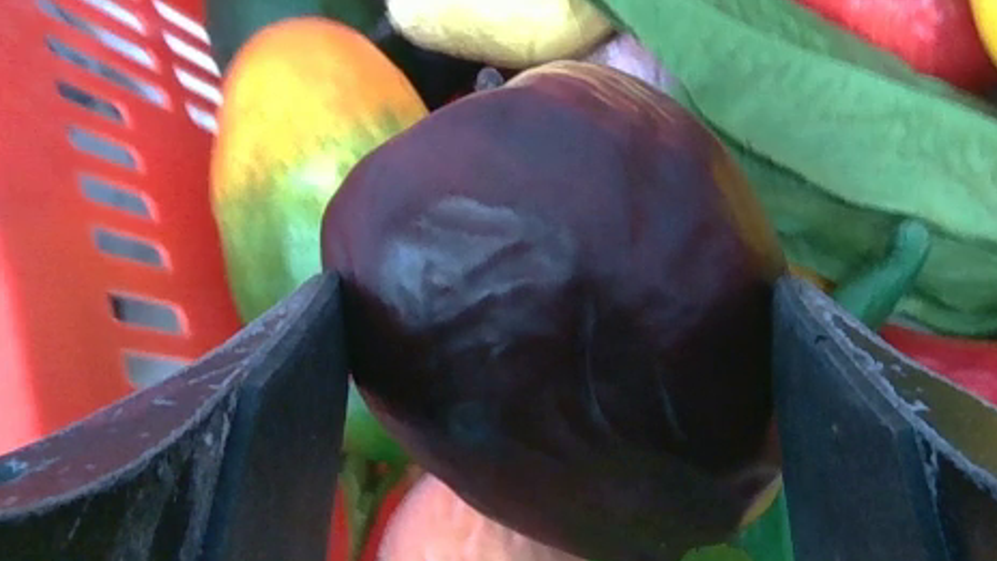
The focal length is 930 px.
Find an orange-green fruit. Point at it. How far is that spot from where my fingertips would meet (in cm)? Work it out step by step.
Where the fingertips would meet: at (568, 298), depth ≈ 14.9 cm
Orange-green fruit: at (323, 99), depth ≈ 23.3 cm
Forward = object depth − fingertip depth = 23.3 − 14.9 = 8.4 cm
Right of the fingertips ≈ -6.4 cm
Down from the fingertips ≈ -3.8 cm
Total distance = √(forward² + right² + down²) = √(8.4² + (-6.4)² + (-3.8)²) = 11.2 cm
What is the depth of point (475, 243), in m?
0.126
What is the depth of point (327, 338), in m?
0.125
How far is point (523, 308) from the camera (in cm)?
12.5
